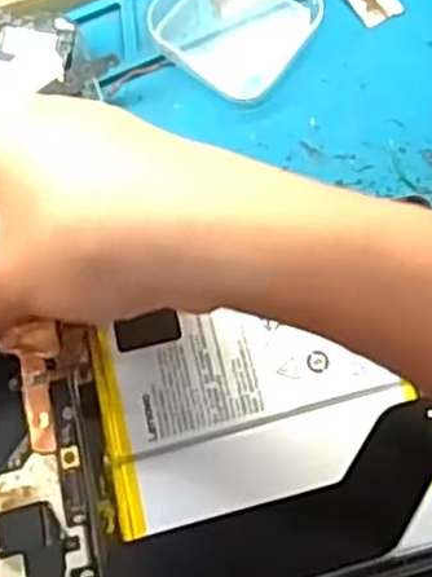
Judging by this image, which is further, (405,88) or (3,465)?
(405,88)

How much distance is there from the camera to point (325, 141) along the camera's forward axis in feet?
1.14

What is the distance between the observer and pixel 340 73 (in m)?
0.36

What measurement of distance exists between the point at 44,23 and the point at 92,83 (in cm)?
3.6

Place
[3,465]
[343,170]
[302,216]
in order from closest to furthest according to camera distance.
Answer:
[302,216] < [3,465] < [343,170]

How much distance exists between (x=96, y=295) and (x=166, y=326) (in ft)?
0.28

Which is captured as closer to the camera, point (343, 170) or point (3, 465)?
point (3, 465)

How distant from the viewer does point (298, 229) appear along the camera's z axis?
0.669 feet

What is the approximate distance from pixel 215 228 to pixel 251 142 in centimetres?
15.1

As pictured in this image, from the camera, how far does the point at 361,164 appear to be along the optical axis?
0.34 meters

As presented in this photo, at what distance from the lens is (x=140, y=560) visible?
29.4 cm

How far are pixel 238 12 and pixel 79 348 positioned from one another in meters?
0.17

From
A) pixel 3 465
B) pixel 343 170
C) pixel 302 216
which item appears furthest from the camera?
pixel 343 170

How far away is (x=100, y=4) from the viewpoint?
1.201ft

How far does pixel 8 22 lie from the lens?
13.72 inches

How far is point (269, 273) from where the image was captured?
207 millimetres

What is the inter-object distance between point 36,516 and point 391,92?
0.712ft

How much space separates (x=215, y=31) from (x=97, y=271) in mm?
177

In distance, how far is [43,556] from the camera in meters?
0.29

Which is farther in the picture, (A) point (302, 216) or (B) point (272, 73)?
(B) point (272, 73)

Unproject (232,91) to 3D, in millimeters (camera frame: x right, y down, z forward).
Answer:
(7, -86, 355)

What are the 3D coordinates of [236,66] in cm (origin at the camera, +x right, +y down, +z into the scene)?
(0.9, -9.7, 35.7)

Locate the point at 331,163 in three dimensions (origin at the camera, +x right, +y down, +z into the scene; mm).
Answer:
(48, -52, 344)
